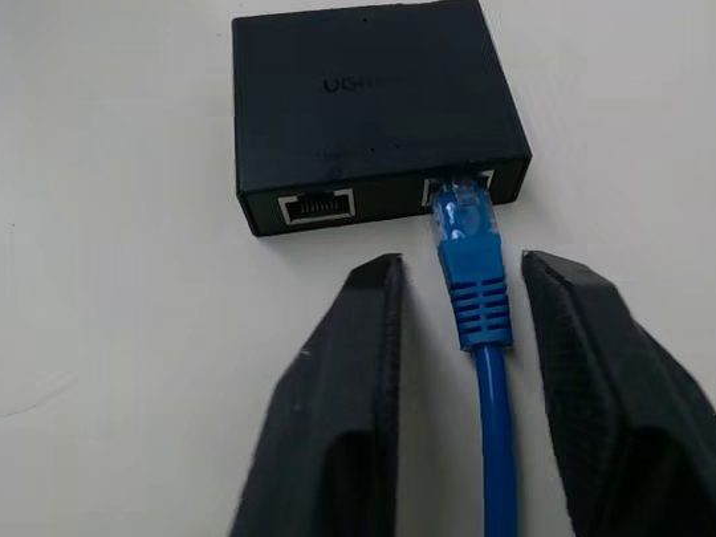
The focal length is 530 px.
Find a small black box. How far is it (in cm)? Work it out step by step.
Position in the image: (366, 104)
Edges: (236, 128), (509, 94)
Size in pixels = √((509 - 236)² + (128 - 94)²) = 275 px
Actual size ≈ 5.7 cm
Distance = focal length × actual size / size in pixels = 530 × 5.7 / 275 = 11.0 cm
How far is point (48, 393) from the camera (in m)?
0.097
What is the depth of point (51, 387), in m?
0.097
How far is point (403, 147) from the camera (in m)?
0.104
